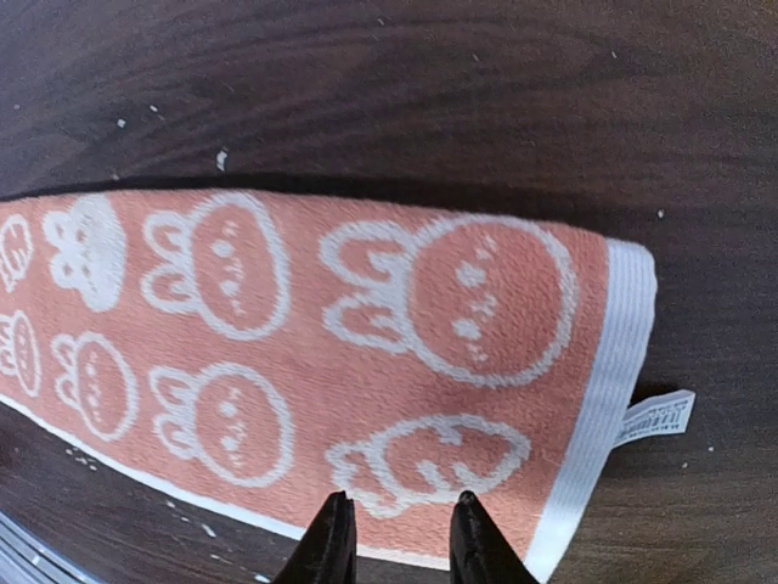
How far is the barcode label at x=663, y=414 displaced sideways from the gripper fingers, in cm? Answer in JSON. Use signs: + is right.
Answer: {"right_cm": 8.5}
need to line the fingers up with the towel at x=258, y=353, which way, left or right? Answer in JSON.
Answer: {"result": "left"}
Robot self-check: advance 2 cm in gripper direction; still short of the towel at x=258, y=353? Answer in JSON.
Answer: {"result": true}
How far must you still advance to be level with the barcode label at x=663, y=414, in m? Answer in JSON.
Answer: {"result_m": 0.022}
